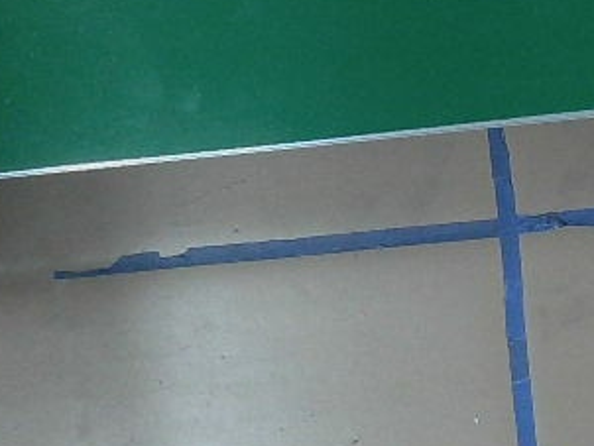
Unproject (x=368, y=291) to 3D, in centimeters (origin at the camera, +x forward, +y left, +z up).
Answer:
(49.8, -3.9, -3.8)

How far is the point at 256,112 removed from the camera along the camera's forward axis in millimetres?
428

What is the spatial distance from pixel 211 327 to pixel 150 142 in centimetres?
12.4

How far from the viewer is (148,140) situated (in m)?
0.437

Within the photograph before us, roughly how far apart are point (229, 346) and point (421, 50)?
20.2 centimetres

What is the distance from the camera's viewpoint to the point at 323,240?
0.502m

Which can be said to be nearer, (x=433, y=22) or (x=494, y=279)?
(x=433, y=22)

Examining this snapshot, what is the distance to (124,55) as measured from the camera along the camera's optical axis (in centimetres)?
44.0

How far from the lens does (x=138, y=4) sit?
0.438 metres

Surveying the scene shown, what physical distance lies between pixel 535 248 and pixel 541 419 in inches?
3.72

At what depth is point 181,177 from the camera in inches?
20.24

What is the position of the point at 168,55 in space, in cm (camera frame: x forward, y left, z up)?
(43.6, 5.9, 7.7)

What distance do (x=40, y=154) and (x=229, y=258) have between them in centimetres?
11.6

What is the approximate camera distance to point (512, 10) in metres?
0.406

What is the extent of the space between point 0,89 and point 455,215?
0.766 feet

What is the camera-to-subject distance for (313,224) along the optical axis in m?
0.502

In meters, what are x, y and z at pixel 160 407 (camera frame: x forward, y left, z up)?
(0.521, 0.076, -0.104)

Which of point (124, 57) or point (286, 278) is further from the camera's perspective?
point (286, 278)

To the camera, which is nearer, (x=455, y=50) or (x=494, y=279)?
(x=455, y=50)

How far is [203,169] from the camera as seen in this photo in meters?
0.512

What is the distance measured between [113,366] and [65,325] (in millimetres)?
35
